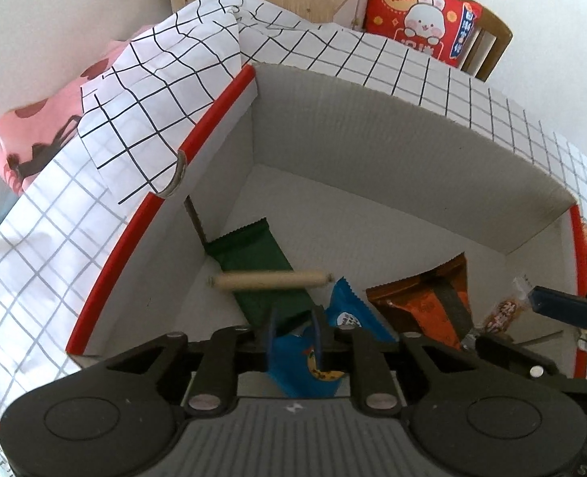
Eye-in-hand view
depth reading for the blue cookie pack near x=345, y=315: 18.9 centimetres
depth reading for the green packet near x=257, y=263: 22.2 centimetres
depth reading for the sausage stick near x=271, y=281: 21.2 centimetres
